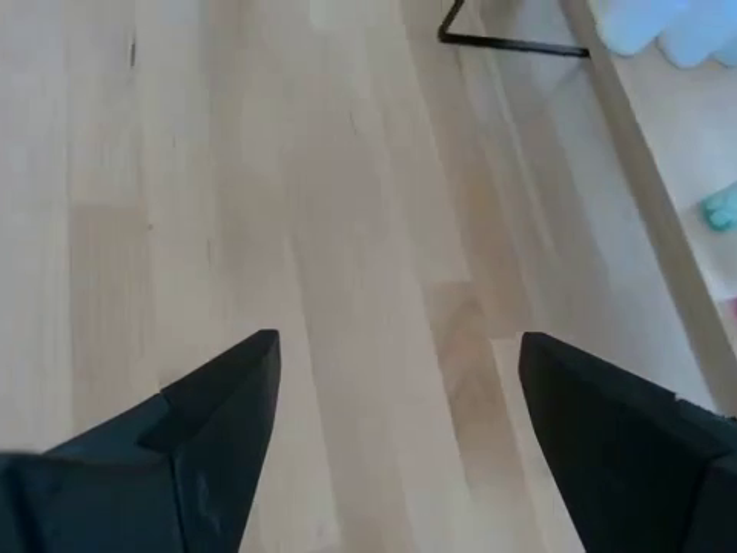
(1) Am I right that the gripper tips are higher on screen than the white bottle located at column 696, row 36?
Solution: No.
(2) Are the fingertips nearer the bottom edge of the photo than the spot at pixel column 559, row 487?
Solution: No.
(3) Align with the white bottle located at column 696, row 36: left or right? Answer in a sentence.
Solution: The answer is right.
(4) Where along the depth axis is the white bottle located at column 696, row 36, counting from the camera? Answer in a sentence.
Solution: I'd say 12 in.
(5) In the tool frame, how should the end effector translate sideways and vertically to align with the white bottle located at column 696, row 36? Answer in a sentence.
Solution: Shift 8 in right and 3 in up.
